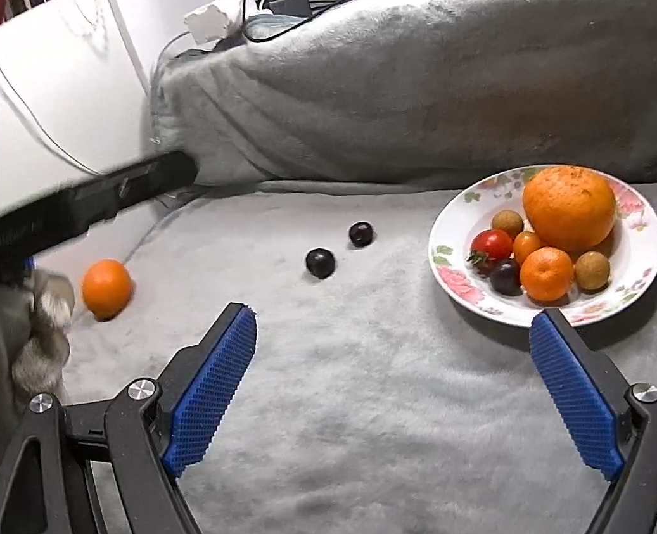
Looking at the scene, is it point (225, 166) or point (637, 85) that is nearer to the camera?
point (637, 85)

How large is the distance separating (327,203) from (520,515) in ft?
1.22

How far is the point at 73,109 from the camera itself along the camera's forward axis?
0.43 meters

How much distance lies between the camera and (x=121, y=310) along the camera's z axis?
440 millimetres

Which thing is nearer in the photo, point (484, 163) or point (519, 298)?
point (519, 298)

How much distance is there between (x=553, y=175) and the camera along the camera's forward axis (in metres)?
0.24

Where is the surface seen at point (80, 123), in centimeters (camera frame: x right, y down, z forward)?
(-36.4, -18.2, 45.0)

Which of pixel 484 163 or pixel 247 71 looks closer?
pixel 484 163

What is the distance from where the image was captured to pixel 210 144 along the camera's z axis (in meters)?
0.52

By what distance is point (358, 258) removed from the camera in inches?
14.23

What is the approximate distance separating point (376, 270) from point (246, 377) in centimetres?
14.3

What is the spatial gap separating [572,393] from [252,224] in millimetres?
434

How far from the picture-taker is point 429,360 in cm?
25.3

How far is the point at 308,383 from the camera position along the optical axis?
0.909ft

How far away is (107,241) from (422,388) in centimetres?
49.2

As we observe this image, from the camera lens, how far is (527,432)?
0.19 metres

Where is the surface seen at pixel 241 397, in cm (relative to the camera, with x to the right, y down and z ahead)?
(-7.0, 10.2, 28.7)

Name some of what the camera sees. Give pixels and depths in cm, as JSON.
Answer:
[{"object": "large orange", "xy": [570, 208], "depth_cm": 22.8}, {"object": "dark plum", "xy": [507, 278], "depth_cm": 25.2}, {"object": "mandarin", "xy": [546, 273], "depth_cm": 22.6}, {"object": "red tomato", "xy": [491, 245], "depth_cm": 26.9}]
